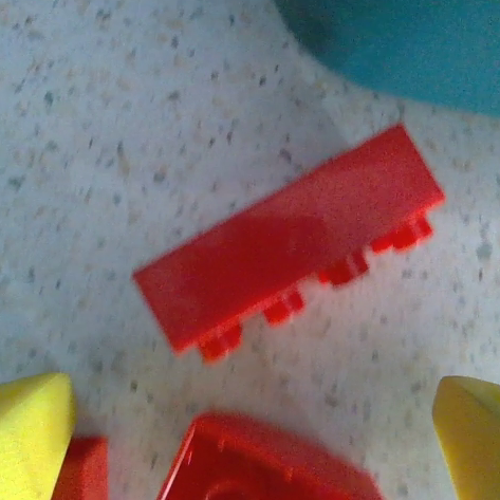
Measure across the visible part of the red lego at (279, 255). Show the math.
Physical size ≈ 6.2 cm
Edges: (160, 324), (428, 172)
Size in the image = √((428 − 160)² + (324 − 172)²) = 308 px
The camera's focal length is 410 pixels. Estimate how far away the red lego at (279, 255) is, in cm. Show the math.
Depth = focal length × physical size / size in the image = 410 × 6.2 / 308 = 8.3 cm
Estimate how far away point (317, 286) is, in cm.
11.3
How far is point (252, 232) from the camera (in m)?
0.083
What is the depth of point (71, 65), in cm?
11.8
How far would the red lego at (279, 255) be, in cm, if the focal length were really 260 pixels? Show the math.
Depth = focal length × physical size / size in the image = 260 × 6.2 / 308 = 5.2 cm
